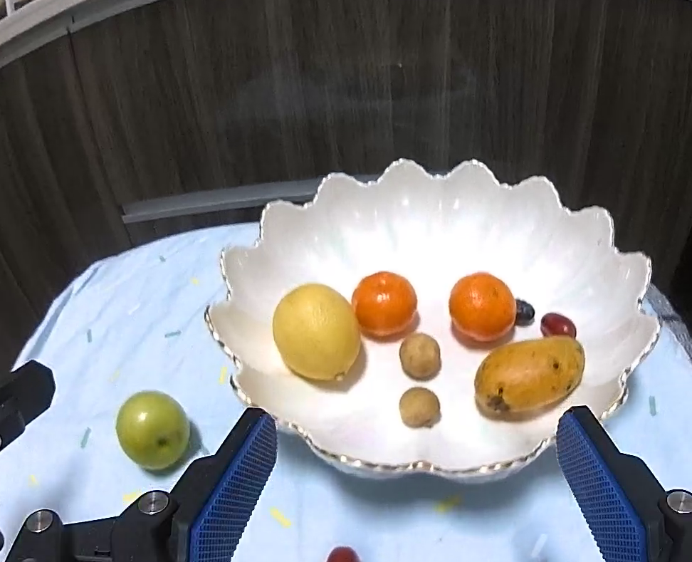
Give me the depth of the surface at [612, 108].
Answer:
about 0.526 meters
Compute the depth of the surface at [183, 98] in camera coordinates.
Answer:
about 0.567 meters
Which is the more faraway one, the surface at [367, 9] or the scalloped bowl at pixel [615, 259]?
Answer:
the surface at [367, 9]
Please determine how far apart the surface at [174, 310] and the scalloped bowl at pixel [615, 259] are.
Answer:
about 0.353 meters
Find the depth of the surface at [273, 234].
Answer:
about 0.337 meters
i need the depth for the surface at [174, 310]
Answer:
about 0.365 meters
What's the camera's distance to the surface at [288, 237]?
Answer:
about 0.345 meters
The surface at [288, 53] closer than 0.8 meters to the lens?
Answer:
yes
